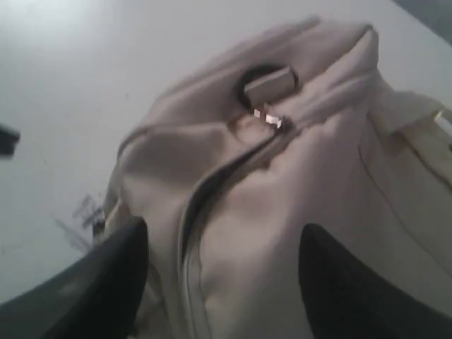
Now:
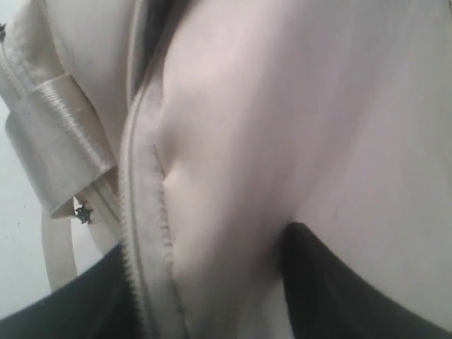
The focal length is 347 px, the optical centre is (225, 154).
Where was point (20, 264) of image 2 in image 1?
out of view
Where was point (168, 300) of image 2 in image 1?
out of view
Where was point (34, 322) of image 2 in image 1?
on the gripper
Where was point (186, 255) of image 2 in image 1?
out of view
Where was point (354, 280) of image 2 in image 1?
on the gripper
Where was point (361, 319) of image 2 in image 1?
on the gripper
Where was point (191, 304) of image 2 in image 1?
out of view
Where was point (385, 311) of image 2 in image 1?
on the gripper
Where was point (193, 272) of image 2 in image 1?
out of view
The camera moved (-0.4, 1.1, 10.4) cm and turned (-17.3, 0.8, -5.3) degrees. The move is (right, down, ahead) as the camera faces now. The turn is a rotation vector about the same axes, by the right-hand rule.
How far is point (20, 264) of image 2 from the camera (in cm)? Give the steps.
Match in image 1: out of view, so can't triangulate
Depth ≈ 27.0 cm
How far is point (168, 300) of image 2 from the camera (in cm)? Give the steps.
Match in image 1: out of view, so can't triangulate
Depth ≈ 7.9 cm
